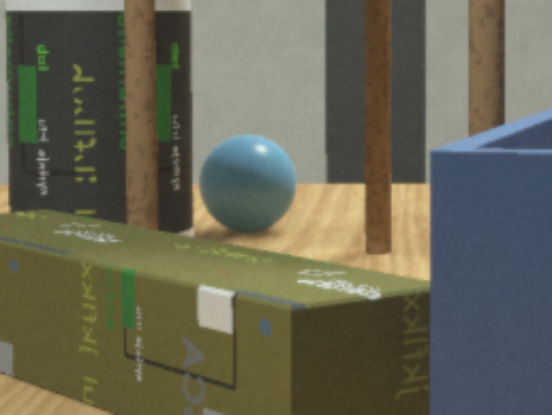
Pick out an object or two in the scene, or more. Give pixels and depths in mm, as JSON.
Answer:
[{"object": "box", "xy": [185, 334], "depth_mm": 384}]

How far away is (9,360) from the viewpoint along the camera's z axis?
0.458 metres

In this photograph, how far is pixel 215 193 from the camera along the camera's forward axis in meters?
0.736

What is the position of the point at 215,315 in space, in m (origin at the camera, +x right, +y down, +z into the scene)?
(-0.013, 0.023, 0.373)

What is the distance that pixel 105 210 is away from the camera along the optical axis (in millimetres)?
618

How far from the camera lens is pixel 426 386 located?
372mm

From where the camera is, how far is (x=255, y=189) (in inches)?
28.76

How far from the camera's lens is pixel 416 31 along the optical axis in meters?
2.376

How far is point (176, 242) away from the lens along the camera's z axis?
449 mm

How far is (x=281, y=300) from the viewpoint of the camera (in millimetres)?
357
